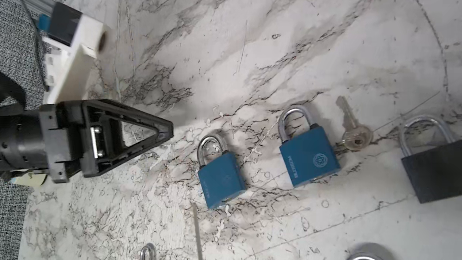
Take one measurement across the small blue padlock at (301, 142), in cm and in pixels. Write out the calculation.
True size ~ 3.6 cm
Opposite edges: (280, 151), (325, 134)
Apparent size = sqrt((325 - 280)**2 + (151 - 134)**2) = 48 px
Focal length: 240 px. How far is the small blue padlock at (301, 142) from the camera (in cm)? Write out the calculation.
Depth = focal length * true size / apparent size = 240 * 3.6 / 48 = 18.0 cm
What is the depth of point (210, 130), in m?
0.28
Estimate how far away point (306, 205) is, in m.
0.20
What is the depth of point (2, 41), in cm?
65.0
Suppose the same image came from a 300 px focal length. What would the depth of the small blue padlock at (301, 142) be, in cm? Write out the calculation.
Depth = focal length * true size / apparent size = 300 * 3.6 / 48 = 22.5 cm
